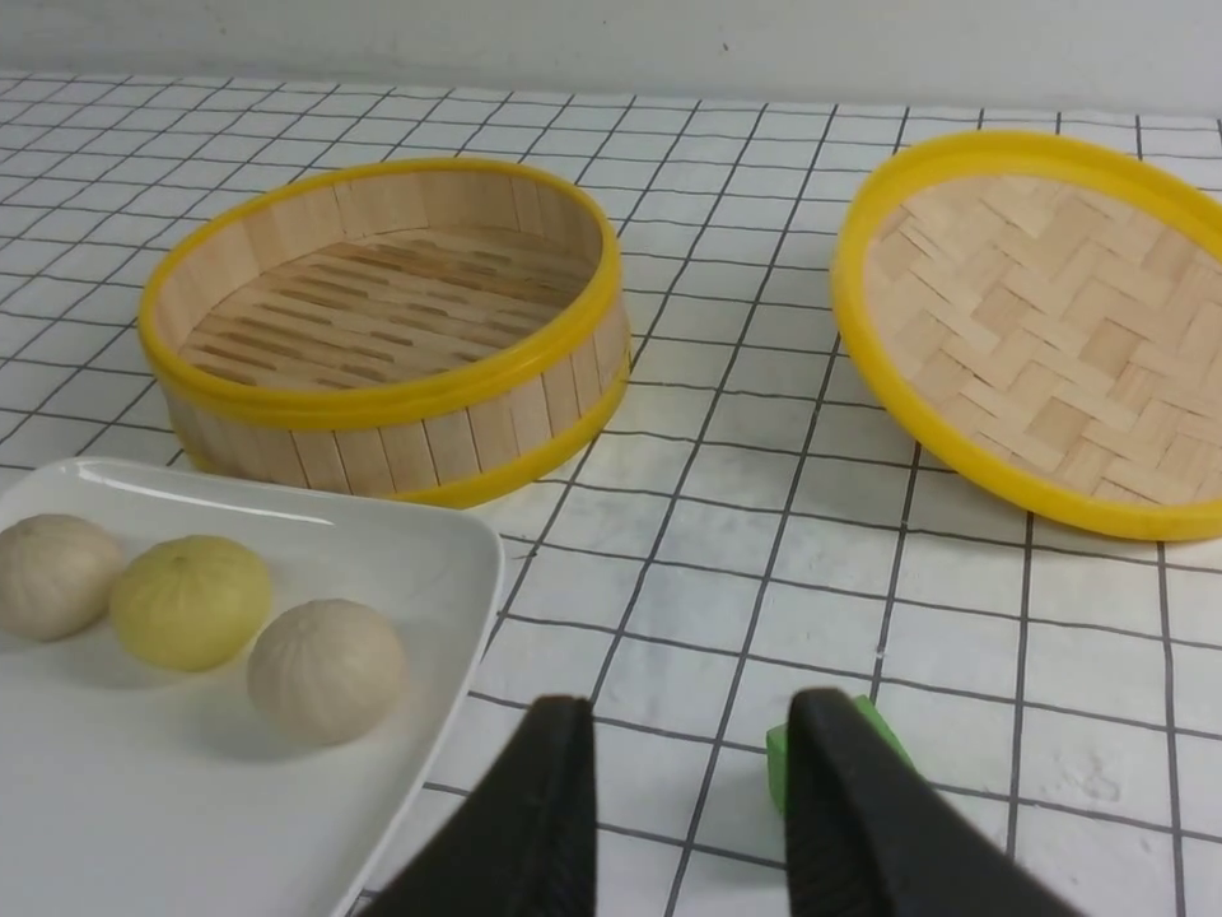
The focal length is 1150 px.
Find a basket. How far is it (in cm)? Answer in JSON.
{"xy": [385, 329], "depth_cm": 57.7}
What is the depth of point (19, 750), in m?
0.41
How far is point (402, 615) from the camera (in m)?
0.45
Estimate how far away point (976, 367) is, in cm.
49.5
